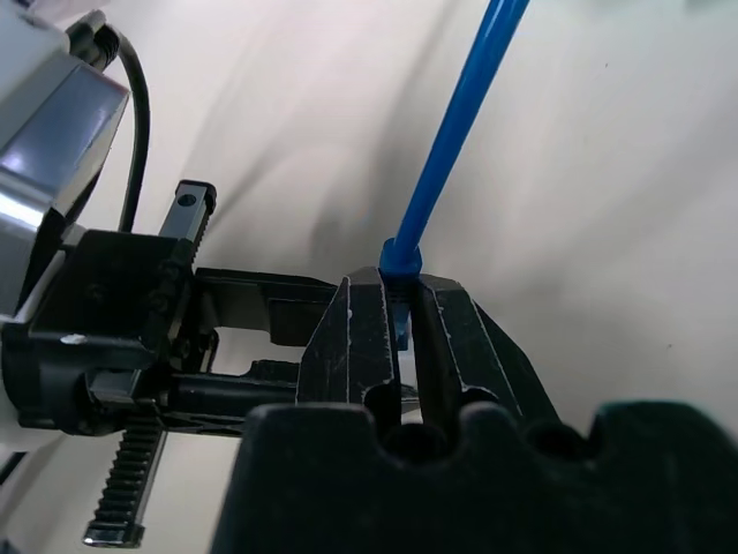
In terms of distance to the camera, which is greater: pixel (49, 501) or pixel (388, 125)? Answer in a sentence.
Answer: Between pixel (49, 501) and pixel (388, 125), the greater distance from the camera belongs to pixel (49, 501).
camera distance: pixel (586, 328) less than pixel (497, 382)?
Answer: No.
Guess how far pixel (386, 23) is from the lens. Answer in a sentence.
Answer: The distance from the camera to pixel (386, 23) is 20.8 cm.
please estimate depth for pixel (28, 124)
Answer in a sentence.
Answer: Pixel (28, 124) sits 7.2 cm from the camera.
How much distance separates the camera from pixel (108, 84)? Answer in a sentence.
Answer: Seen from the camera, pixel (108, 84) lies at a depth of 8.7 cm.
